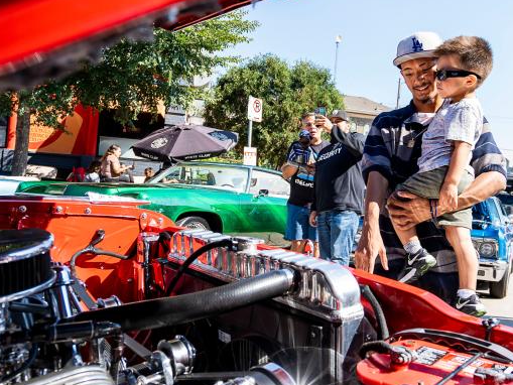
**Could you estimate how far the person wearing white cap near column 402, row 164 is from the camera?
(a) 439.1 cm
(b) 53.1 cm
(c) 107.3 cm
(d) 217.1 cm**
d

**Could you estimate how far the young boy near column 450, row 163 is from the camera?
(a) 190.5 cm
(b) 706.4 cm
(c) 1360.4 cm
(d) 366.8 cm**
a

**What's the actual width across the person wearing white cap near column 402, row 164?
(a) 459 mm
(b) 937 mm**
a

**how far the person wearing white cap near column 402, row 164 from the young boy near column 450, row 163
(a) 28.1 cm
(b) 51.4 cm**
a

